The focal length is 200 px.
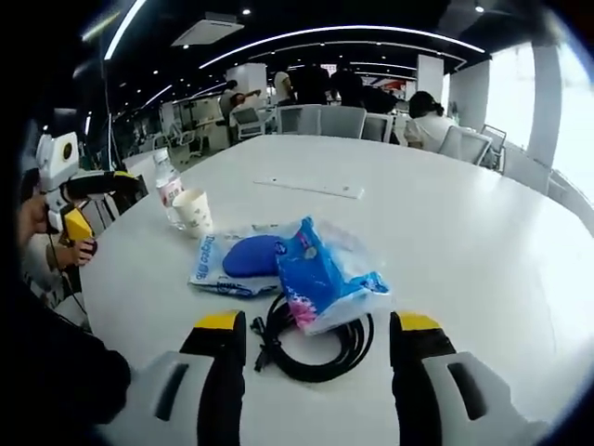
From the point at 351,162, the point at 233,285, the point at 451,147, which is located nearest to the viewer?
the point at 233,285

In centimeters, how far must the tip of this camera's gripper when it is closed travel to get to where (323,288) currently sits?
5.2

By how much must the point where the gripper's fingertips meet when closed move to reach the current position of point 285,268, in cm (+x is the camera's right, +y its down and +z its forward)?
(-4.2, -0.8, 9.3)

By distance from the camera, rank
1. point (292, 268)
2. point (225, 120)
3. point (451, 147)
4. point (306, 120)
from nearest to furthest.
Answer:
point (292, 268) < point (451, 147) < point (306, 120) < point (225, 120)

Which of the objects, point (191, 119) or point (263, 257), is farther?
point (191, 119)

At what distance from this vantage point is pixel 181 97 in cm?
365.7

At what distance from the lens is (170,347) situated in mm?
172

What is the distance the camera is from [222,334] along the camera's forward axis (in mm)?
75

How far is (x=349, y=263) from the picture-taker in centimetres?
17.8

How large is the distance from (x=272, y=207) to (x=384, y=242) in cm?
24.9

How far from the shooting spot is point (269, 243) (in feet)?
1.015

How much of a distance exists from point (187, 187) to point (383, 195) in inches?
24.59

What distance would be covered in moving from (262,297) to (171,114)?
227.06 inches

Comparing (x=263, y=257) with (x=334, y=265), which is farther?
(x=263, y=257)

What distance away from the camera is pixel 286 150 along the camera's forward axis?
81.3 centimetres

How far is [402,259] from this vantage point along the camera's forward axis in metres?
0.290

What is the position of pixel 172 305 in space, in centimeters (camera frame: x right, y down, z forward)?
(-21.4, 12.0, 22.5)

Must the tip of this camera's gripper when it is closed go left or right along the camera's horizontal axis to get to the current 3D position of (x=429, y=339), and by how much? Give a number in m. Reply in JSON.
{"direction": "right", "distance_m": 0.048}

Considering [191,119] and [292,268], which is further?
[191,119]

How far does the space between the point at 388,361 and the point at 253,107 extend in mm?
3110

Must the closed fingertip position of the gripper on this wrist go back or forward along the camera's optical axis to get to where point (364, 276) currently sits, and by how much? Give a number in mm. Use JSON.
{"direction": "forward", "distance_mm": 38}

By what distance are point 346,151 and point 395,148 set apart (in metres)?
0.285

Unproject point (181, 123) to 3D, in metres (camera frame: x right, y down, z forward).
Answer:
(-3.484, -2.757, 3.803)

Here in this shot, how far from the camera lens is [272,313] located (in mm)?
203

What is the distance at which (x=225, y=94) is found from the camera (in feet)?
8.599

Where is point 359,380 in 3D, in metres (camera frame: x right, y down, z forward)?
(0.050, 0.162, 0.155)

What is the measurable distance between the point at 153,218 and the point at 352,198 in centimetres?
55.1
